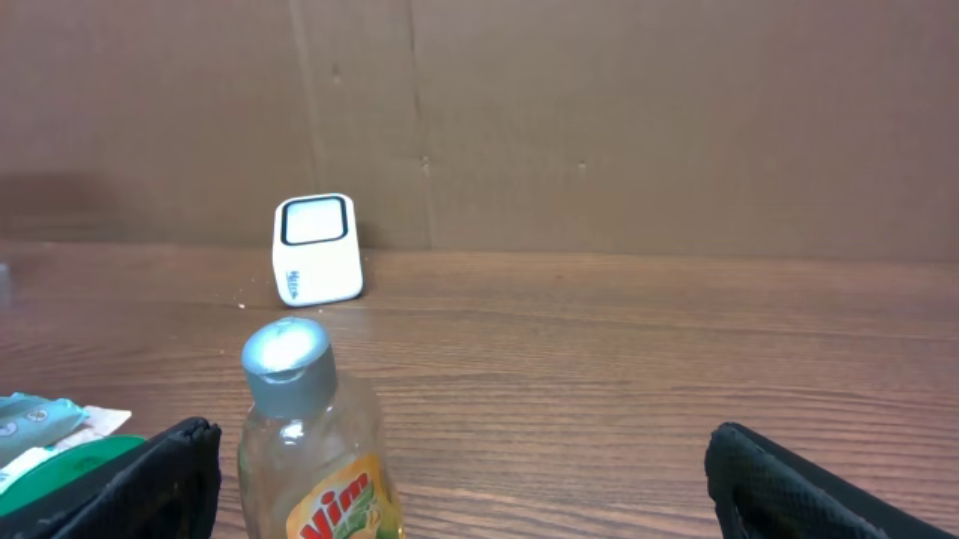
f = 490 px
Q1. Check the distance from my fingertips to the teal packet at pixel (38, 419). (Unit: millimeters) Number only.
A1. 395

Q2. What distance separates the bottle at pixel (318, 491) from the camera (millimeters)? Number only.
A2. 182

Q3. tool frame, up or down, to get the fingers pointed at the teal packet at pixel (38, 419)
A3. down

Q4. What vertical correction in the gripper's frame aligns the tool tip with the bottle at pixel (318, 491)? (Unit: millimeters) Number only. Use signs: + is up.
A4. -81

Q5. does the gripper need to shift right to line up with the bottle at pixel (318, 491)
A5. No.

